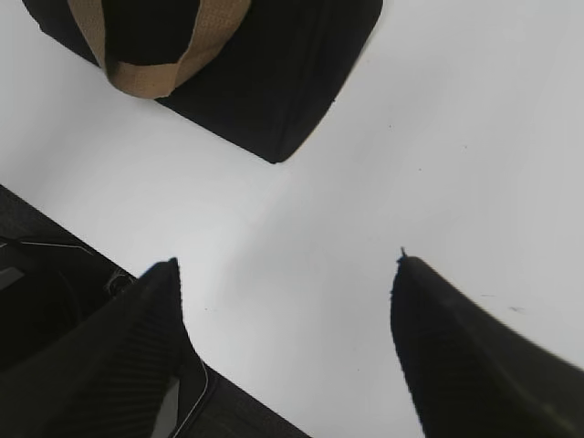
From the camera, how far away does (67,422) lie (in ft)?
0.197

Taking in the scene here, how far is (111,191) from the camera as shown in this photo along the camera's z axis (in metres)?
0.376

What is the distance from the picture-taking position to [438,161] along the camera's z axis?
1.293ft

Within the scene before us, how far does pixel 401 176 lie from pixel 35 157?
0.309 m

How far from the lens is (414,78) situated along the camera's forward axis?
1.315 feet

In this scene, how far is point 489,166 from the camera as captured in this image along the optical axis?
1.299 feet

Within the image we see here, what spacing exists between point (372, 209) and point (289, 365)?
0.485 ft

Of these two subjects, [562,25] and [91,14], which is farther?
[562,25]

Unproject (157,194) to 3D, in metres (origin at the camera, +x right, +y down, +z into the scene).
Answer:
(-0.115, -0.006, 0.378)

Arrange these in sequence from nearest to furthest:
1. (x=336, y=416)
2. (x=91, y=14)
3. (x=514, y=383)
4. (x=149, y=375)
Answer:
1. (x=514, y=383)
2. (x=149, y=375)
3. (x=91, y=14)
4. (x=336, y=416)

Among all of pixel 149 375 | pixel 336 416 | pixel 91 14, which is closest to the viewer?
pixel 149 375

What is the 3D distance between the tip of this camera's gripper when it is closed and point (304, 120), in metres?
0.236

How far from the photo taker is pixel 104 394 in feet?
0.239

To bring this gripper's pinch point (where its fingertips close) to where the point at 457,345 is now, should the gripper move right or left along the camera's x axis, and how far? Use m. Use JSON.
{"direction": "right", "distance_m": 0.031}

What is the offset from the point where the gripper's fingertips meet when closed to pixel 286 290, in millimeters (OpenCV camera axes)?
(-6, 49, 255)

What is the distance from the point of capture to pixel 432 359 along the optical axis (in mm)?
95

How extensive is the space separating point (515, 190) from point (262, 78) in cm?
25.2

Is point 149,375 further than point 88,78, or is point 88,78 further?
point 88,78

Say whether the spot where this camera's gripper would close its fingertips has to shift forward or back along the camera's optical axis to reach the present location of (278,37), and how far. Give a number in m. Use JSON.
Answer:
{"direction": "forward", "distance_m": 0.130}

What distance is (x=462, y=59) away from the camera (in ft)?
1.328

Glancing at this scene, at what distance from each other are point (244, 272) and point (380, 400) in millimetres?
153

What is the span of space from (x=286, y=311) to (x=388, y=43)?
0.827 feet

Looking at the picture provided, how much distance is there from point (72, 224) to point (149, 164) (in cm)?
7.8

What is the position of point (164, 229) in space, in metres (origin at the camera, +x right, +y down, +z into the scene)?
(-0.108, 0.023, 0.376)

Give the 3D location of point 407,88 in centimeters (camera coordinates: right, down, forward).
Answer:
(10.1, -10.2, 40.0)

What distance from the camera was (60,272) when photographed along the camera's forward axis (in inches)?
33.71

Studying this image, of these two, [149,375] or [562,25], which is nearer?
[149,375]
